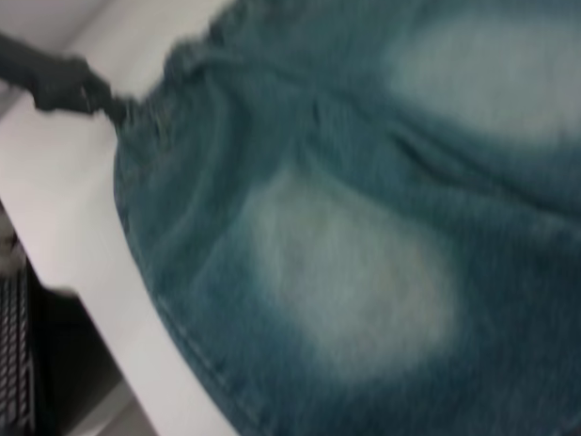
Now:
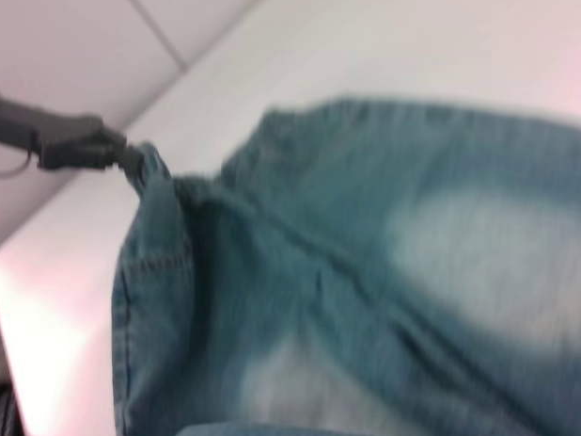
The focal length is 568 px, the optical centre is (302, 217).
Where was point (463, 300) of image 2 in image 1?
[460, 111]
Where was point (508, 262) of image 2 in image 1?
[503, 72]
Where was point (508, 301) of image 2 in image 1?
[503, 105]
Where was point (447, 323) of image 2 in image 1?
[443, 132]
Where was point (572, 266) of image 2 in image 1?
[565, 67]
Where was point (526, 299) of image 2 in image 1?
[521, 101]
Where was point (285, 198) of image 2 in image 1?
[276, 45]
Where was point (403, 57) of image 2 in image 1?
out of view
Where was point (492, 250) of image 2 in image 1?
[487, 63]
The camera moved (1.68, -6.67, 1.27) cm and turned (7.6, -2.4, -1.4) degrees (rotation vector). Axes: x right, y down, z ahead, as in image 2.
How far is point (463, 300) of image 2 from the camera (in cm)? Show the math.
Match in image 1: (460, 111)
Lens distortion: small
Corrected for the turn = (460, 111) rotated by (-7.6, 2.4, 1.4) degrees = (485, 191)
Shift in y = 191 - 300 = -109 px
Pixels from centre = 191 - 217 = -26 px
Depth = (focal length * move down - pixels from centre * move ahead) / shift = (568 * (-6.67) - (-26) * 1.27) / (-109) = (-3788.56 - (-33.02)) / (-109) = -3755.54 / (-109) = 34.5 cm
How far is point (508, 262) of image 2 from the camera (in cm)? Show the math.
Match in image 1: (503, 72)
Lens distortion: small
Corrected for the turn = (503, 72) rotated by (-7.6, 2.4, 1.4) degrees = (528, 154)
Shift in y = 154 - 262 = -108 px
Pixels from centre = 154 - 217 = -63 px
Depth = (focal length * move down - pixels from centre * move ahead) / shift = (568 * (-6.67) - (-63) * 1.27) / (-108) = (-3788.56 - (-80.01)) / (-108) = -3708.55 / (-108) = 34.3 cm
